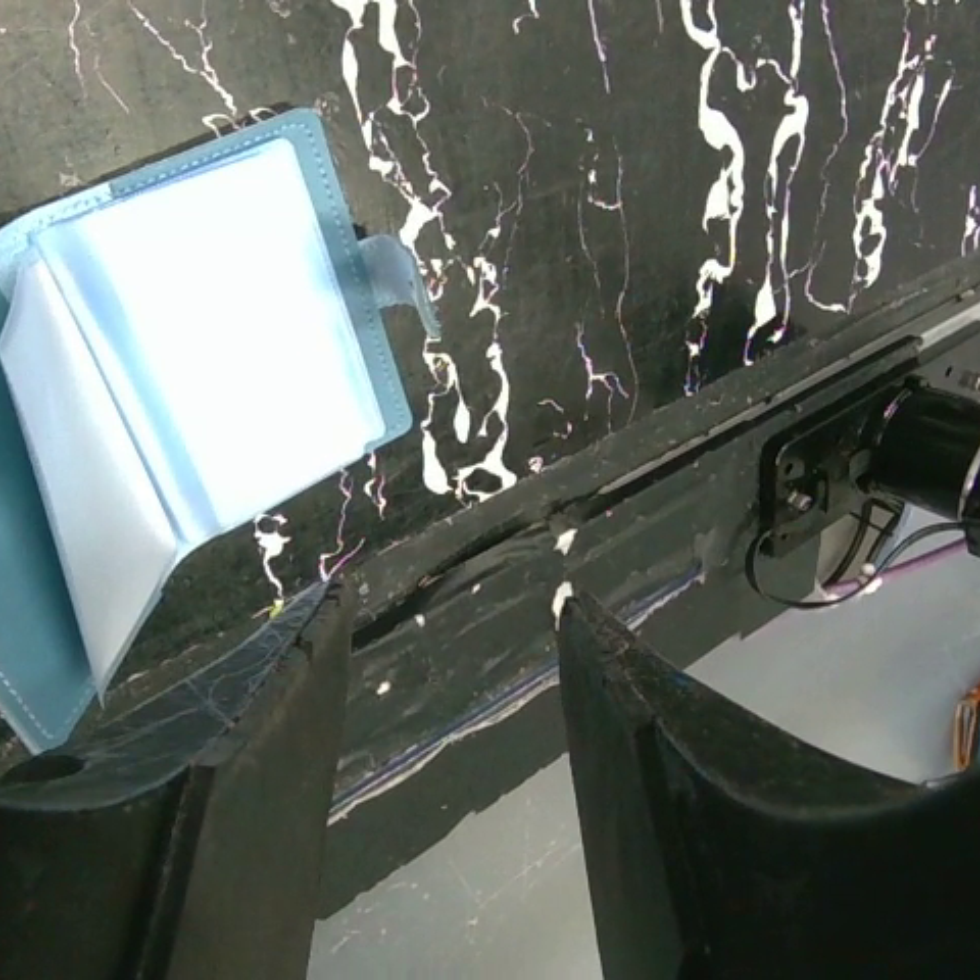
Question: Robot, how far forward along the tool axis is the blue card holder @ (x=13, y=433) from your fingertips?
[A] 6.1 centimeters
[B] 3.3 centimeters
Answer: A

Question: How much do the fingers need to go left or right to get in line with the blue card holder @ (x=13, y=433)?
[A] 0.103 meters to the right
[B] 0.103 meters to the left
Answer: B

